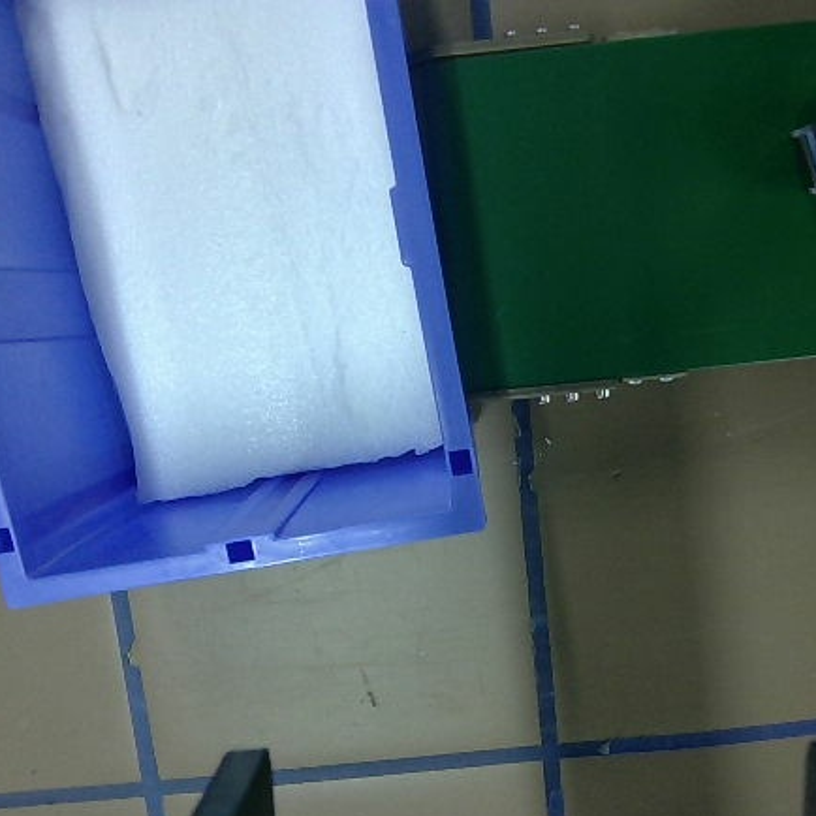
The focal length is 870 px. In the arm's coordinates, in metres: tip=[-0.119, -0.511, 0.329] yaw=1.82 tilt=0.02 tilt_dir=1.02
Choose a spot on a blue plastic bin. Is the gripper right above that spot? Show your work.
Blue plastic bin: pixel (72, 534)
Going straight down, the gripper lands at: (484, 484)
Offset right in the picture ≈ -0.187 m
Offset up in the picture ≈ -0.003 m
Picture right, in the arm's axes = (cos(yaw), sin(yaw)) = (cos(1.82), sin(1.82)) = (-0.247, 0.969)
Picture up, in the arm's axes = (-sin(yaw), cos(yaw)) = (-0.969, -0.247)
Move = offset right * picture right + offset up * picture up = -0.187 * (-0.247, 0.969) + (-0.003) * (-0.969, -0.247) = (0.049, -0.180) m
Target = tip + move = (-0.119, -0.511) + (0.049, -0.180) = (-0.070, -0.691) m
Length of the move = sqrt(0.049^2 + (-0.180)^2) = 0.187 m
Lined up (within 0.02 m)? 0.187 >= 0.02, so no
